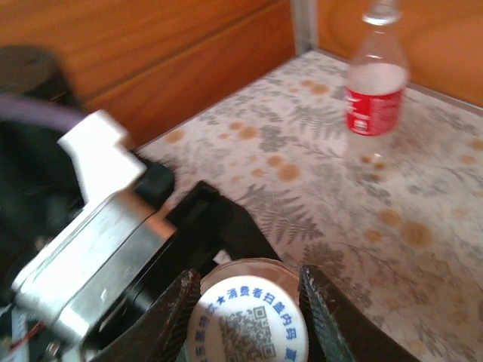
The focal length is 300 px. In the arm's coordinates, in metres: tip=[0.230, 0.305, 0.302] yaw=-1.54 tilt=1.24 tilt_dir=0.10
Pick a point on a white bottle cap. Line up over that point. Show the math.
White bottle cap: at (246, 321)
Spot straight below the gripper: (248, 282)
Offset right in the image ~ 0.002 m
Offset up in the image ~ -0.016 m
Image right, in the arm's axes = (cos(yaw), sin(yaw)) = (cos(-1.54), sin(-1.54)) = (0.031, -1.000)
Image up, in the arm's axes = (-sin(yaw), cos(yaw)) = (1.000, 0.031)
Move = offset right * image right + offset up * image up = 0.002 * (0.031, -1.000) + (-0.016) * (1.000, 0.031) = (-0.016, -0.002) m
Target = tip + move = (0.230, 0.305) + (-0.016, -0.002) = (0.214, 0.303) m
Length of the move = sqrt((-0.016)**2 + (-0.002)**2) = 0.016 m
Lined up before moving (within 0.02 m)? 0.016 < 0.02, so yes
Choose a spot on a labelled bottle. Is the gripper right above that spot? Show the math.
Labelled bottle: at (376, 83)
Spot straight below the gripper: (248, 282)
Offset right in the image ~ 0.133 m
Offset up in the image ~ 0.273 m
Image right, in the arm's axes = (cos(yaw), sin(yaw)) = (cos(-1.54), sin(-1.54)) = (0.031, -1.000)
Image up, in the arm's axes = (-sin(yaw), cos(yaw)) = (1.000, 0.031)
Move = offset right * image right + offset up * image up = 0.133 * (0.031, -1.000) + 0.273 * (1.000, 0.031) = (0.277, -0.125) m
Target = tip + move = (0.230, 0.305) + (0.277, -0.125) = (0.507, 0.180) m
Length of the move = sqrt(0.277**2 + (-0.125)**2) = 0.304 m
Lined up (within 0.02 m)? 0.304 >= 0.02, so no
